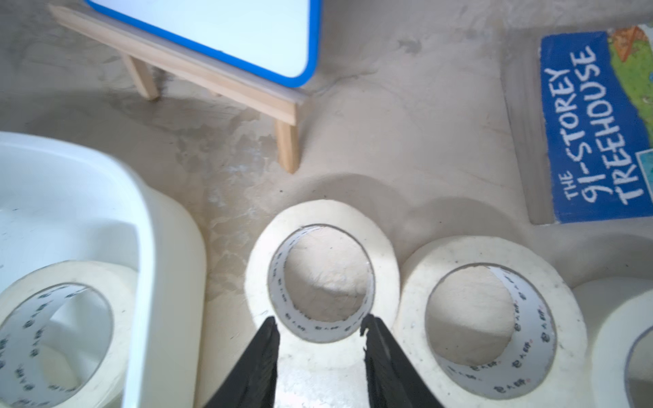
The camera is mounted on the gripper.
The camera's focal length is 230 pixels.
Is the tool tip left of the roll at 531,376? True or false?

true

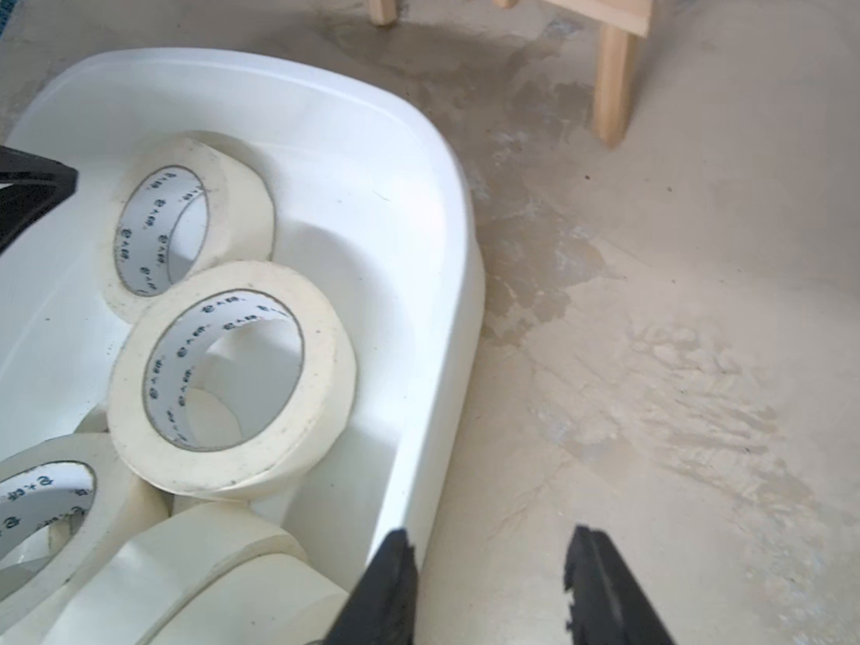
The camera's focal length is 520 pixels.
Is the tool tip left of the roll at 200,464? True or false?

false

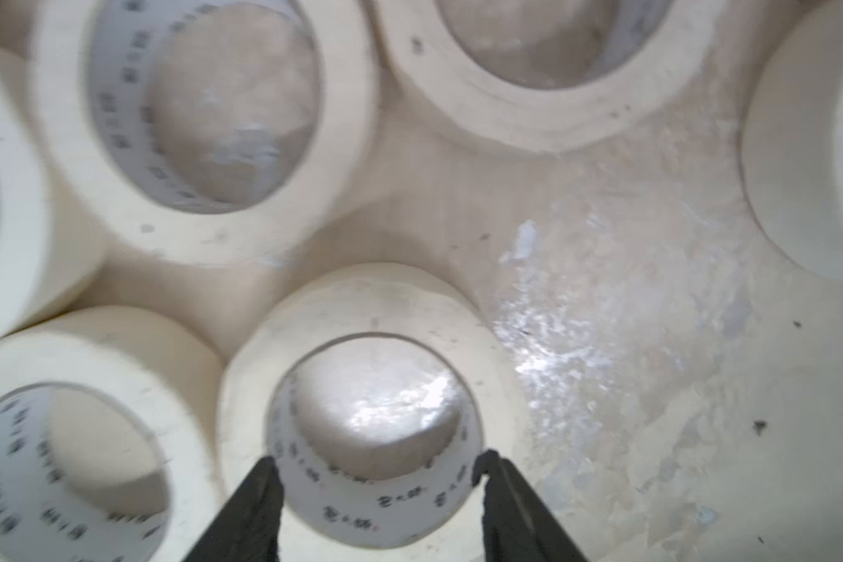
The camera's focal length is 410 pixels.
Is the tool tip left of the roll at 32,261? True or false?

false

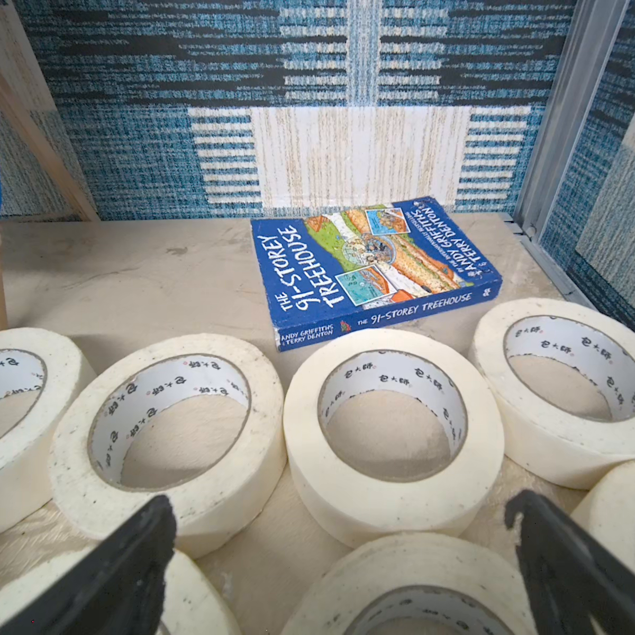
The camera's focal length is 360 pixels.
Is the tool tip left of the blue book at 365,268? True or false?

true

